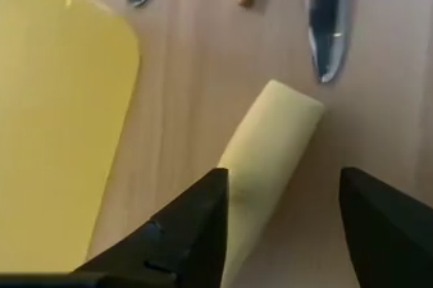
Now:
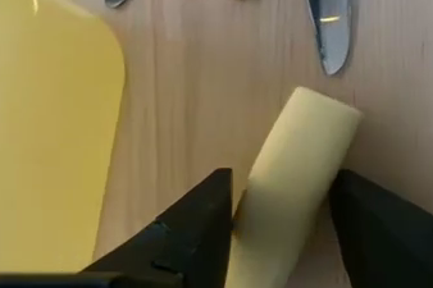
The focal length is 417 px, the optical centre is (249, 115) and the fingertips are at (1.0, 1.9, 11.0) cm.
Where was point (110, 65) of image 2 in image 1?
[126, 61]
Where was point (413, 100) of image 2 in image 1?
[396, 111]
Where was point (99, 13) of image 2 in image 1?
[122, 12]
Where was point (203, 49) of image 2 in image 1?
[210, 51]
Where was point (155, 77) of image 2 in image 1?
[166, 71]
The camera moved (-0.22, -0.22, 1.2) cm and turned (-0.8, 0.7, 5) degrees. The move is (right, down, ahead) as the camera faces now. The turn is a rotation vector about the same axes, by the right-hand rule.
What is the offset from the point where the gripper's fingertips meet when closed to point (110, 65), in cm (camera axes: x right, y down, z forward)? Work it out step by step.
In image 1: (126, 61)
Lens distortion: small
With the camera's turn undone = (126, 61) rotated by (0.8, -0.7, -5) degrees = (116, 66)
Disparity in x = 116 - 110 = 6 px, too small to triangulate
Depth ≈ 11.6 cm
Right of the camera = (x - centre x) * depth / focal length = (110 - 249) * 11.6 / 417 = -3.9 cm
Down from the camera = (y - centre y) * depth / focal length = (65 - 115) * 11.6 / 417 = -1.4 cm
From the fingertips = (right, down, depth) - fingertips = (-3.9, -1.4, 11.6) - (1.0, 1.9, 11.0) = (-4.9, -3.3, 0.6) cm
Would the fingertips close on that exact spot? no
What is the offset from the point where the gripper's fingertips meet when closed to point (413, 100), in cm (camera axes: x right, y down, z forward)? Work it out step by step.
In image 1: (396, 111)
Lens distortion: small
With the camera's turn undone = (396, 111) rotated by (0.8, -0.7, -5) degrees = (389, 93)
Disparity in x = 389 - 413 = -24 px
Pixels from centre = 389 - 249 = 140 px
Depth = (focal length * move right - pixels from centre * move ahead) / disparity = (417 * (-0.22) - 140 * 1.2) / (-24) = (-91.74 - 168) / (-24) = -259.74 / (-24) = 10.8 cm
Right of the camera = (x - centre x) * depth / focal length = (413 - 249) * 10.8 / 417 = 4.2 cm
Down from the camera = (y - centre y) * depth / focal length = (100 - 115) * 10.8 / 417 = -0.4 cm
From the fingertips = (right, down, depth) - fingertips = (4.2, -0.4, 10.8) - (1.0, 1.9, 11.0) = (3.2, -2.3, -0.2) cm
Would the fingertips close on that exact spot? no
